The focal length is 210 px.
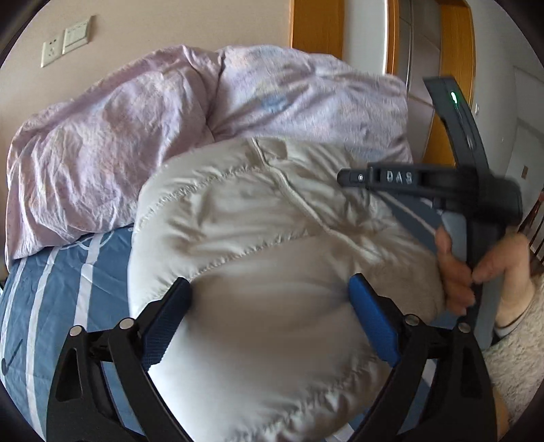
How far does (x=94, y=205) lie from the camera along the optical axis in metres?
0.27

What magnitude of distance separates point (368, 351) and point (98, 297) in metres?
0.33

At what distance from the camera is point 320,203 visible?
17.9 cm

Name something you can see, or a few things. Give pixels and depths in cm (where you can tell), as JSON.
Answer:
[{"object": "blue-and-white striped bed", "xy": [57, 292]}, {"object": "puffy white quilted jacket", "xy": [257, 237], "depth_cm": 14.0}, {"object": "crumpled lilac duvet", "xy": [142, 128], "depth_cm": 28.5}]

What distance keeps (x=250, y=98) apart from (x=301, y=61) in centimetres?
14.4

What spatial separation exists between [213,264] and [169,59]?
411 mm

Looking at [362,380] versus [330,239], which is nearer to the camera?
[362,380]

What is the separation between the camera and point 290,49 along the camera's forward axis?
325mm

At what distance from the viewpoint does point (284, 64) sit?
0.34 metres

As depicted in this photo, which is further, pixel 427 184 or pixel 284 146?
pixel 284 146

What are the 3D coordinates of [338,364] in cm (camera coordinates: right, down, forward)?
(3.3, 7.1, 8.2)

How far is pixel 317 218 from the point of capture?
16.5 cm

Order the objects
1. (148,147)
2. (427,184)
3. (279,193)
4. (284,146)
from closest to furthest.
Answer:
(427,184) < (279,193) < (284,146) < (148,147)

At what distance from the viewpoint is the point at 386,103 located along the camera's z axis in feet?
1.43

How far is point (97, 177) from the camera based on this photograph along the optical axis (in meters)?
0.26

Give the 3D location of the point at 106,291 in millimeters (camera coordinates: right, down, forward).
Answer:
(-236, 101, 219)

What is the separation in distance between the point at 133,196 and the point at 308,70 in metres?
0.43

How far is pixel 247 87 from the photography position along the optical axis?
33.9 centimetres
